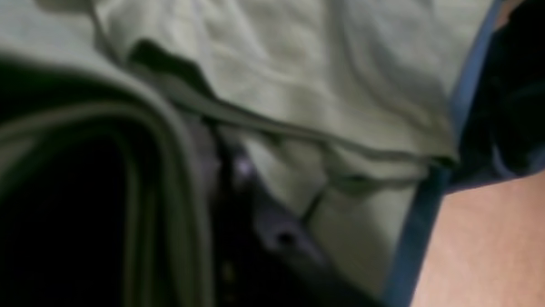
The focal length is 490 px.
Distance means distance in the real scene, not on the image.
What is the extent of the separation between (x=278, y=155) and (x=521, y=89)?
2.463 ft

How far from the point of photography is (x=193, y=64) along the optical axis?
0.159m

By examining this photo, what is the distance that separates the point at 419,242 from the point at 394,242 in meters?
0.024

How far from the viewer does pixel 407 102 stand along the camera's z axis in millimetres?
234

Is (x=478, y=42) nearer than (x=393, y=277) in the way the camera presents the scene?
No

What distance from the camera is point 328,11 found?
0.710 ft

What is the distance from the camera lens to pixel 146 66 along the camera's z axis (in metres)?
0.156

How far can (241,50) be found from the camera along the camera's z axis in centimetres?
18.3

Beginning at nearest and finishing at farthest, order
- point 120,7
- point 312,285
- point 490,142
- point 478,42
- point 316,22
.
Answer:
point 312,285
point 120,7
point 316,22
point 478,42
point 490,142

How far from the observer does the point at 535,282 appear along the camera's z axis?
1460 millimetres

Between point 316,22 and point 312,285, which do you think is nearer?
point 312,285

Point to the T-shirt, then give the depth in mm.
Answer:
(297, 27), 203 mm

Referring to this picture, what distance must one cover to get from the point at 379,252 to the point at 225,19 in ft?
0.356

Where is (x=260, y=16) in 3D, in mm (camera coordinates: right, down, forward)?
(-6, -50, 191)

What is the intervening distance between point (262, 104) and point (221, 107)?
0.058 feet

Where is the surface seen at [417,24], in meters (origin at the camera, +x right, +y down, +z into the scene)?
(0.065, -0.059, 0.256)

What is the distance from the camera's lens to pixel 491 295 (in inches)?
53.53

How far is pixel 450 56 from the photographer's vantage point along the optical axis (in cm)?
26.6
